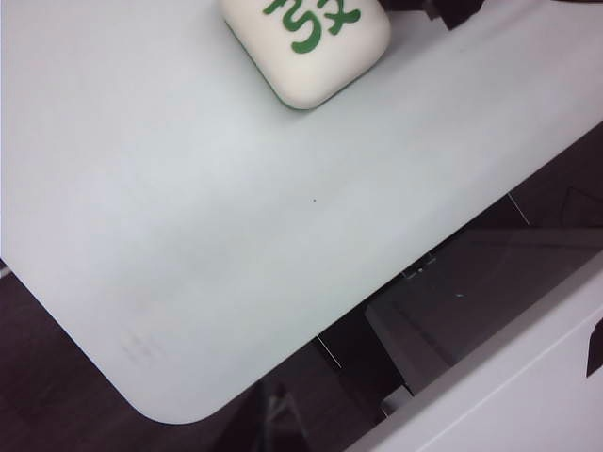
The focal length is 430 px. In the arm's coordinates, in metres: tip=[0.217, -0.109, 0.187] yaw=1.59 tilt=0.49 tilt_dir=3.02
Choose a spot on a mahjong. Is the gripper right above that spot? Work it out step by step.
Mahjong: at (306, 42)
Going straight down, the gripper lands at: (274, 266)
Offset right in the image ≈ 0.018 m
Offset up in the image ≈ 0.153 m
Image right, in the arm's axes = (cos(yaw), sin(yaw)) = (cos(1.59), sin(1.59)) = (-0.019, 1.000)
Image up, in the arm's axes = (-sin(yaw), cos(yaw)) = (-1.000, -0.019)
Move = offset right * image right + offset up * image up = 0.018 * (-0.019, 1.000) + 0.153 * (-1.000, -0.019) = (-0.153, 0.015) m
Target = tip + move = (0.217, -0.109) + (-0.153, 0.015) = (0.064, -0.094) m
Length of the move = sqrt((-0.153)^2 + 0.015^2) = 0.154 m
Lined up (within 0.02 m)? 0.154 >= 0.02, so no
